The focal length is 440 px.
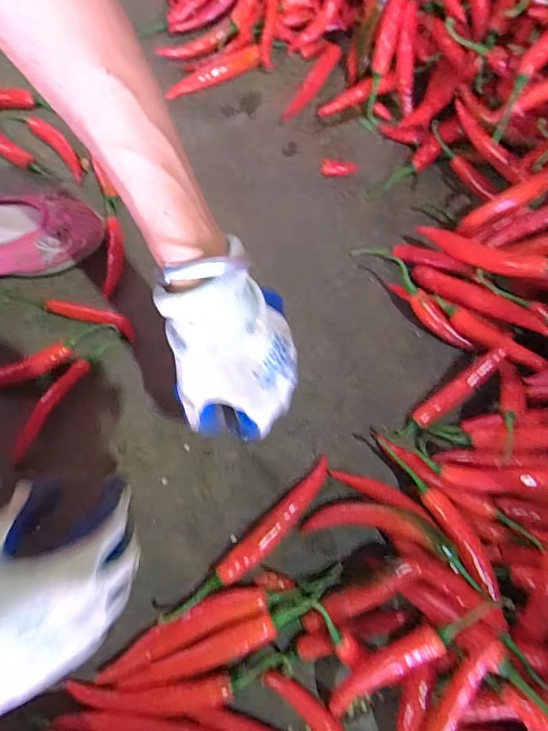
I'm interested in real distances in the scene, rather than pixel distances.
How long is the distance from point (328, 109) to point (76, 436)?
48.3 cm

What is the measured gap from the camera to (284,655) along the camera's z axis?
34.6 centimetres

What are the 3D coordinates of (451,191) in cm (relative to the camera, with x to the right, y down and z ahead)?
(20.7, -20.3, 51.9)

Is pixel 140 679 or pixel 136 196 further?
pixel 140 679

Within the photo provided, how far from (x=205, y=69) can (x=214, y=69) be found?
0.039 ft

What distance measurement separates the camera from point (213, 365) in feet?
0.882

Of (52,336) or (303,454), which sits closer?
(303,454)

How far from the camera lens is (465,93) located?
479 mm

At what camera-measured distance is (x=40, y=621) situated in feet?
0.721

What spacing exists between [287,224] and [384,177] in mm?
129

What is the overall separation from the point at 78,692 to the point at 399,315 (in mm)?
429

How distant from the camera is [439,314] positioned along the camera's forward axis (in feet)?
1.458

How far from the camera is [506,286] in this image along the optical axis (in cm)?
42.6

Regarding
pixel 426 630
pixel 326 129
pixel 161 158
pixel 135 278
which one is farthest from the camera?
pixel 326 129

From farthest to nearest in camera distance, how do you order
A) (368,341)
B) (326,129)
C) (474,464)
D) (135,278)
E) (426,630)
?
(326,129), (135,278), (368,341), (474,464), (426,630)

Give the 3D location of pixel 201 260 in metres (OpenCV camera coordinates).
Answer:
(-0.038, -0.055, 0.235)

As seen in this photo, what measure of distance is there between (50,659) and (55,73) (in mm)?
284

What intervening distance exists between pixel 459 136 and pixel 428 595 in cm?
47.8

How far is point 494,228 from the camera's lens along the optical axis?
451 mm

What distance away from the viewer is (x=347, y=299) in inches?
18.57

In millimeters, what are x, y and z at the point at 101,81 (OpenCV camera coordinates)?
(-76, -125, 196)

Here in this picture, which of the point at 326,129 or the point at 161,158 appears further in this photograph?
the point at 326,129

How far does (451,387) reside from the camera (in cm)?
41.1
